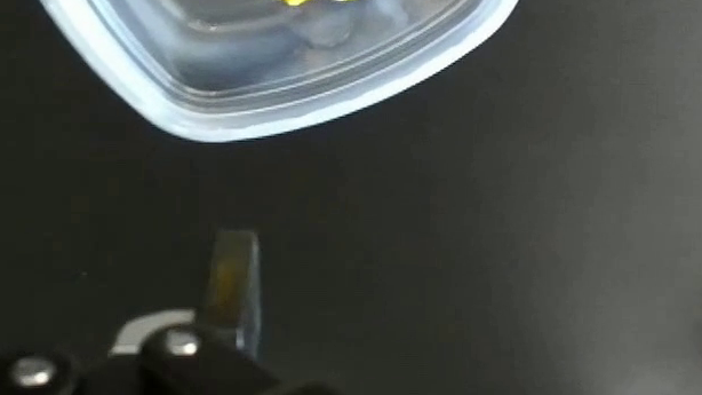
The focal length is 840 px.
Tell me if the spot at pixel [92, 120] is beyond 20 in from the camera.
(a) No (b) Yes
(a) No
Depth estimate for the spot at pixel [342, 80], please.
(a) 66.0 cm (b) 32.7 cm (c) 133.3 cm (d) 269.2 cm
(b) 32.7 cm
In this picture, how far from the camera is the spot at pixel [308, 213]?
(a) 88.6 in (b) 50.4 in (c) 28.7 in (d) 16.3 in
(d) 16.3 in
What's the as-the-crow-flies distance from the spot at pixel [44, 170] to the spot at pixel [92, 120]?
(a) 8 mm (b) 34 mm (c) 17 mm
(b) 34 mm
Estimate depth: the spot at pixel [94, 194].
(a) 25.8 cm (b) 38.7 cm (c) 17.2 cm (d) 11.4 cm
(b) 38.7 cm
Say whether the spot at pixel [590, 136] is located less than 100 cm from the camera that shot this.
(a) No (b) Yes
(b) Yes
